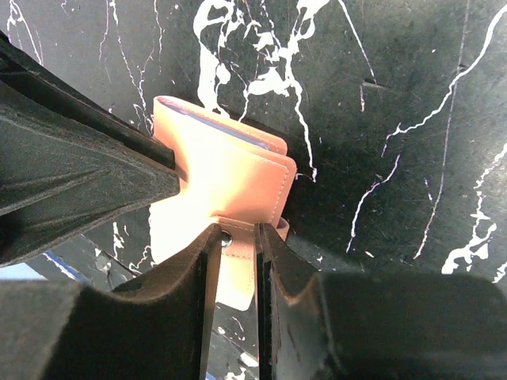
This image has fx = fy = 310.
Prompt: How far in front of the end effector tip, along its axis, is the reddish-brown leather-look folding card holder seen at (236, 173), in inches?
Response: 0.5

